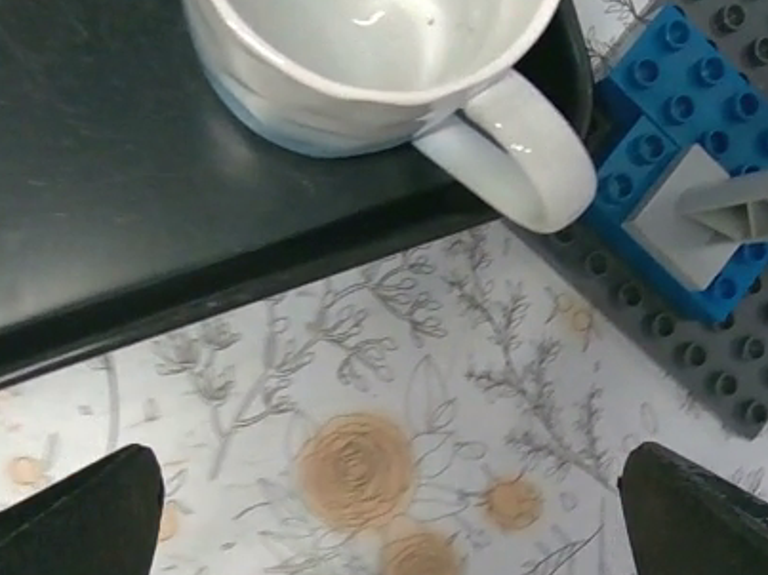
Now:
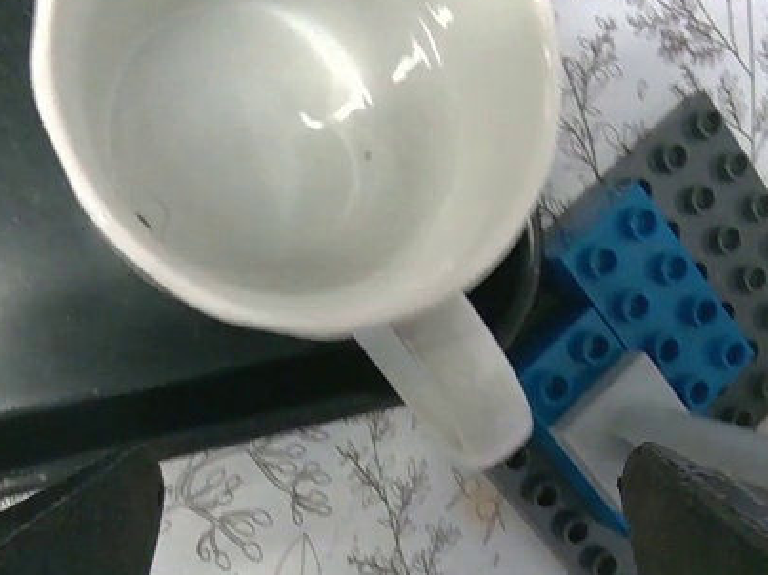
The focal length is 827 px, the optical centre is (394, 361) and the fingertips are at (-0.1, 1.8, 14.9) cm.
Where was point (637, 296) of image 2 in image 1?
[681, 97]
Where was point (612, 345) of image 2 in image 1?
[666, 145]
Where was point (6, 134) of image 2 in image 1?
[142, 49]
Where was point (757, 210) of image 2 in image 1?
out of view
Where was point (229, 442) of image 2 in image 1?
[345, 273]
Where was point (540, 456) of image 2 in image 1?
[618, 258]
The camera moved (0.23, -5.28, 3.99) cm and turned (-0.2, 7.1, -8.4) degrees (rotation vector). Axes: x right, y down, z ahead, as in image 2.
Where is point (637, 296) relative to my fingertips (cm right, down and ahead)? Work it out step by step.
In image 1: (681, 97)
Lens distortion: small
With the camera's turn undone = (681, 97) rotated by (0.2, -7.1, 8.4) degrees = (605, 139)
Parallax in y = 139 - 296 = -157 px
Pixels from centre = 139 - 361 = -222 px
Depth = (focal length * move down - pixels from centre * move ahead) / parallax = (827 * (-5.28) - (-222) * 3.99) / (-157) = (-4366.56 - (-885.78)) / (-157) = -3480.78 / (-157) = 22.2 cm
Right of the camera = (x - centre x) * depth / focal length = (637 - 394) * 22.2 / 827 = 6.5 cm
Down from the camera = (y - centre y) * depth / focal length = (296 - 361) * 22.2 / 827 = -1.7 cm
From the fingertips = (right, down, depth) - fingertips = (6.5, -1.7, 22.2) - (-0.1, 1.8, 14.9) = (6.6, -3.5, 7.3) cm
Would the fingertips close on that exact spot? no
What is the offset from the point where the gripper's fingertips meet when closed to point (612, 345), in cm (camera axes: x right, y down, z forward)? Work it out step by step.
In image 1: (666, 145)
Lens distortion: small
With the camera's turn undone = (666, 145) rotated by (0.2, -7.1, 8.4) degrees = (584, 183)
Parallax in y = 183 - 345 = -162 px
Pixels from centre = 183 - 361 = -178 px
Depth = (focal length * move down - pixels from centre * move ahead) / parallax = (827 * (-5.28) - (-178) * 3.99) / (-162) = (-4366.56 - (-710.22)) / (-162) = -3656.34 / (-162) = 22.6 cm
Right of the camera = (x - centre x) * depth / focal length = (612 - 394) * 22.6 / 827 = 6.0 cm
Down from the camera = (y - centre y) * depth / focal length = (345 - 361) * 22.6 / 827 = -0.4 cm
From the fingertips = (right, down, depth) - fingertips = (6.0, -0.4, 22.6) - (-0.1, 1.8, 14.9) = (6.1, -2.2, 7.7) cm
Would the fingertips close on that exact spot? no
